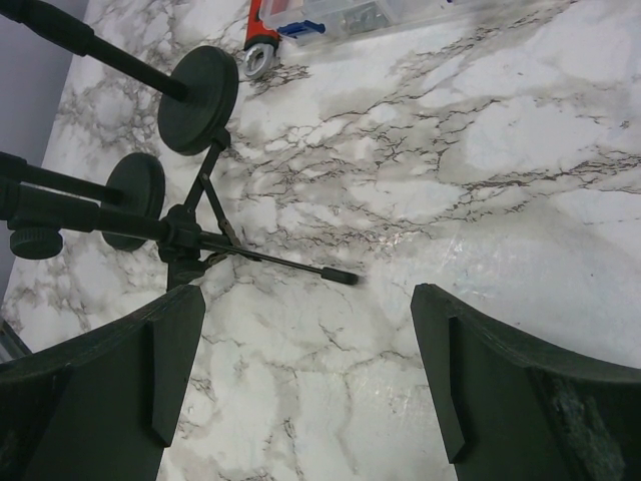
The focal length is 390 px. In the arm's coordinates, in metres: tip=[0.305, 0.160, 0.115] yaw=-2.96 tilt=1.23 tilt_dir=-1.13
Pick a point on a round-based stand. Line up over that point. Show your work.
Round-based stand: at (187, 122)
Where the gripper would land: (414, 313)
Gap right in the picture ≈ -0.202 m
Gap up in the picture ≈ 0.191 m
Picture right, in the arm's axes = (cos(yaw), sin(yaw)) = (cos(-2.96), sin(-2.96)) = (-0.984, -0.181)
Picture up, in the arm's axes = (-sin(yaw), cos(yaw)) = (0.181, -0.984)
Move = gap right × picture right + gap up × picture up = -0.202 × (-0.984, -0.181) + 0.191 × (0.181, -0.984) = (0.233, -0.151) m
Target = tip + move = (0.305, 0.160) + (0.233, -0.151) = (0.538, 0.009) m
Length of the move = √(0.233² + (-0.151)²) = 0.278 m
Lined up to begin with (within 0.02 m)? 0.278 ≥ 0.02, so no
